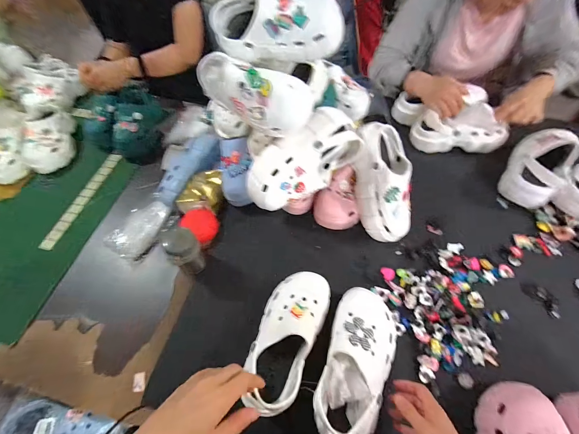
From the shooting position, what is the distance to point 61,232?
0.780m

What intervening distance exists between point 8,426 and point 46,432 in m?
0.112

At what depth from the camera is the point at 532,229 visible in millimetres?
627

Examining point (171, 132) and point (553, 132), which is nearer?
point (553, 132)

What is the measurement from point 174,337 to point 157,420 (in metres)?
0.290

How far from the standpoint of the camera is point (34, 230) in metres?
0.839

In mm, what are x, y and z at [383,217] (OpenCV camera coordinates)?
(199, 2, 564)

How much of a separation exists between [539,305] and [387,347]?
36.2cm

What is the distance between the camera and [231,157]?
0.647 meters

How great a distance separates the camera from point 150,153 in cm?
93.1

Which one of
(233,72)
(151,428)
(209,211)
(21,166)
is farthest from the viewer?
(21,166)

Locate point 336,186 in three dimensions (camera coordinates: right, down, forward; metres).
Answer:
(0.110, -0.070, 0.623)

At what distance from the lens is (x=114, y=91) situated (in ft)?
3.108

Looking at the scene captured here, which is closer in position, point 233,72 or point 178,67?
point 233,72

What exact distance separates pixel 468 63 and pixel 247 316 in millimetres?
966

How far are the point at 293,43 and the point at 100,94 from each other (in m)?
0.811

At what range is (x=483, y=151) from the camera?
0.734 meters

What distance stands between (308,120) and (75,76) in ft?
3.491

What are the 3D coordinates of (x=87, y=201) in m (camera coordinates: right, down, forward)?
(-0.632, -0.049, 0.834)

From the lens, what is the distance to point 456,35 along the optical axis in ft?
2.526

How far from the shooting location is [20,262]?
81.1 centimetres

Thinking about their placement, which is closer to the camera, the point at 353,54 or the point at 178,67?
the point at 178,67

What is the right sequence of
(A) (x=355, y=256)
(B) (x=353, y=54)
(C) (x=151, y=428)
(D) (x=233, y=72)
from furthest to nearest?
1. (B) (x=353, y=54)
2. (A) (x=355, y=256)
3. (D) (x=233, y=72)
4. (C) (x=151, y=428)
